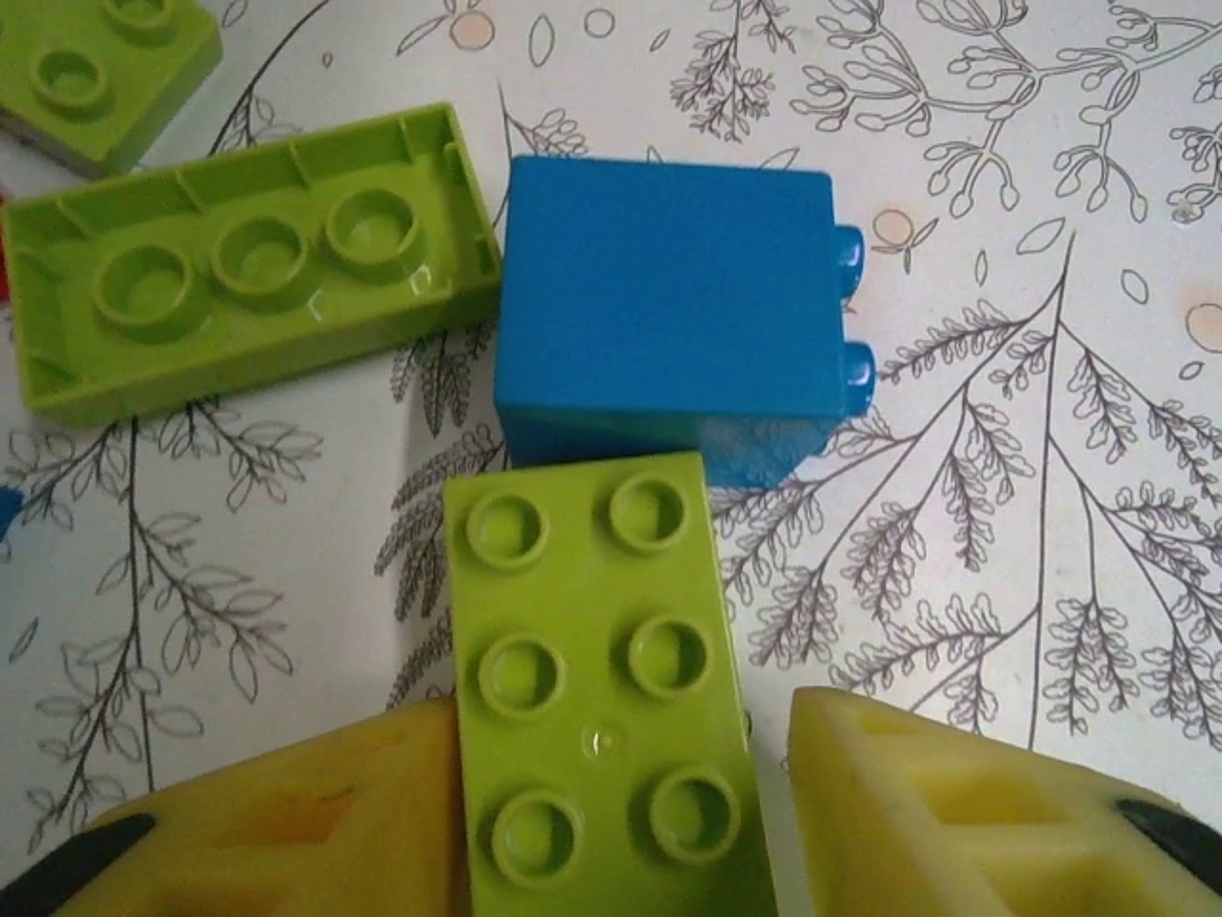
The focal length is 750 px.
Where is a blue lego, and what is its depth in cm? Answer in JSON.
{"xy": [669, 316], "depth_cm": 8.3}
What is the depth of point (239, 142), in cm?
12.2
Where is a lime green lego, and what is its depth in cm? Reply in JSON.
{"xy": [598, 726], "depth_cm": 8.0}
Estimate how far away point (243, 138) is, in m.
0.12
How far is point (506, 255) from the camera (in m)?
0.08
